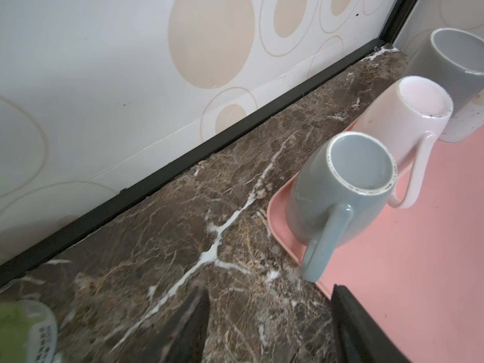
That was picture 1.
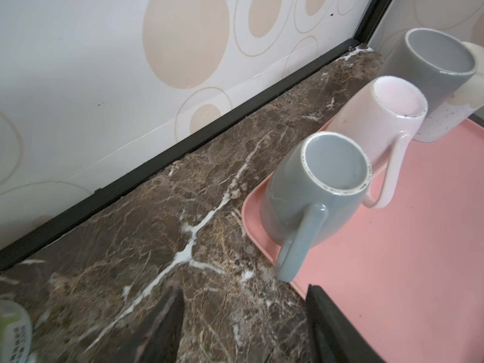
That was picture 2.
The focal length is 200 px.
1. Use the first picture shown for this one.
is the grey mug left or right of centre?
Right
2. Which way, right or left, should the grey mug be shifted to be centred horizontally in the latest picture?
Left
